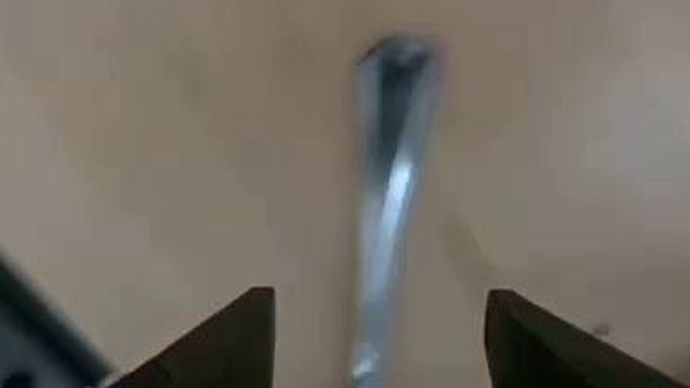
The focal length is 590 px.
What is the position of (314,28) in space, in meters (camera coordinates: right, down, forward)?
(-0.008, -0.042, 0.150)

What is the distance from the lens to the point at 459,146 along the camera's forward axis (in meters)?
0.160

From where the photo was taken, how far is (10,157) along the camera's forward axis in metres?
0.167

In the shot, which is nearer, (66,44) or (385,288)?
(66,44)

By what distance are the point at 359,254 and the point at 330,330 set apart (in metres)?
0.029

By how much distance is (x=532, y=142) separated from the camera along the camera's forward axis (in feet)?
0.521

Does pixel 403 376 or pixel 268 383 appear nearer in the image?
pixel 268 383

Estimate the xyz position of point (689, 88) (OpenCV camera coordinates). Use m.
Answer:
(0.086, -0.026, 0.151)

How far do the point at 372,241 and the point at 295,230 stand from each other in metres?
0.022

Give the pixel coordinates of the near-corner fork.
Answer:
[370, 261]

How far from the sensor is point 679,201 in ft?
0.534

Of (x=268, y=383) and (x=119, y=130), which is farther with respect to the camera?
(x=119, y=130)

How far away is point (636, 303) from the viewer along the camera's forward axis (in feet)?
0.576

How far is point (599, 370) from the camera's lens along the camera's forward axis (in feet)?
0.243

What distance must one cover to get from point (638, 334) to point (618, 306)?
1.2 centimetres

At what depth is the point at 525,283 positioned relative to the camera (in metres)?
0.175

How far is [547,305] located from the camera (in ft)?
0.582

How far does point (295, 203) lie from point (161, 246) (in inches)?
1.74
